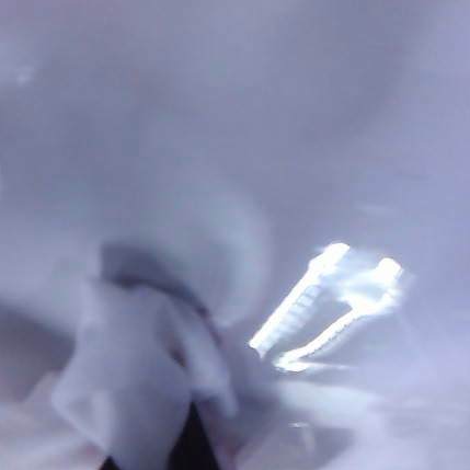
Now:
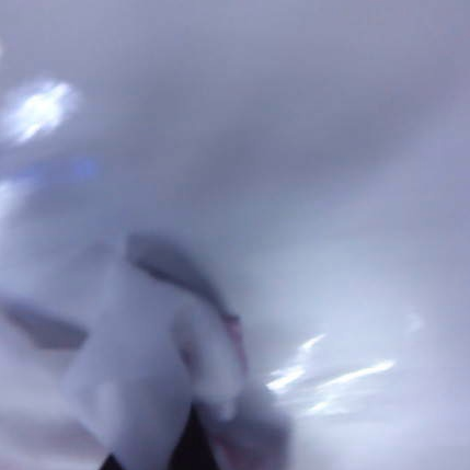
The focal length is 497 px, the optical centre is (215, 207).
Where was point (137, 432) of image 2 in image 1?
on the gripper
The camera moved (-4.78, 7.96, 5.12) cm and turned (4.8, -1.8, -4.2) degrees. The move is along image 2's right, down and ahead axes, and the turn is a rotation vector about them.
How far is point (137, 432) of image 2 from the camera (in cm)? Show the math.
Match in image 1: it moves with the camera, so can't triangulate
Depth ≈ 8.3 cm
